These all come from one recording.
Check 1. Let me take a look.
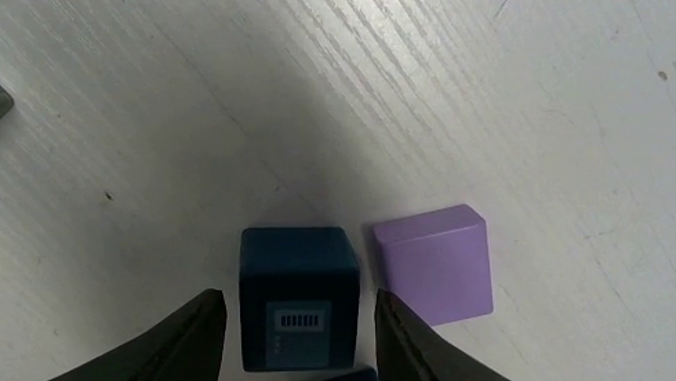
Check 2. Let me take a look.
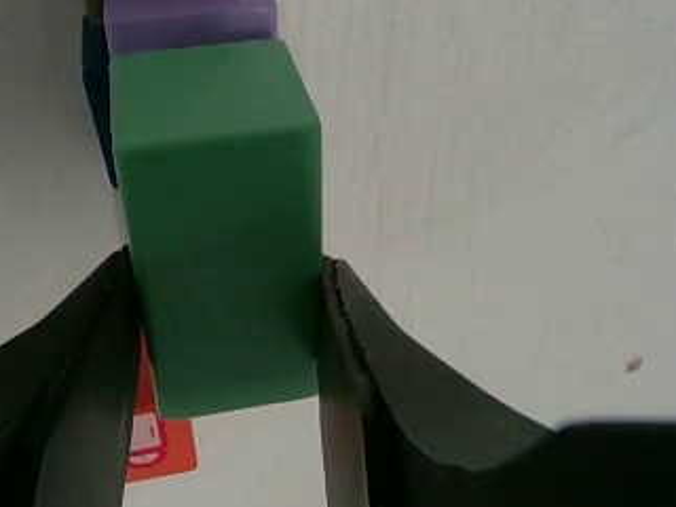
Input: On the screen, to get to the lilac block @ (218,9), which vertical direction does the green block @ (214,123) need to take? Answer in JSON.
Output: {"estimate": "up"}
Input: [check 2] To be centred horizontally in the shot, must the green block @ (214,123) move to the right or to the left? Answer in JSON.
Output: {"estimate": "right"}
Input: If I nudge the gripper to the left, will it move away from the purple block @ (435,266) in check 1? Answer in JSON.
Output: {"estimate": true}
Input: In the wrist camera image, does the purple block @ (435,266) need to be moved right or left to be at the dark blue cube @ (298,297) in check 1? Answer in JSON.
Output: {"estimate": "left"}
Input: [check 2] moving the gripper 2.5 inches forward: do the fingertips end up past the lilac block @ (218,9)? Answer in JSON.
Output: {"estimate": true}
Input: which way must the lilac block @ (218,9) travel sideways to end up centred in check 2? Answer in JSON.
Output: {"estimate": "right"}
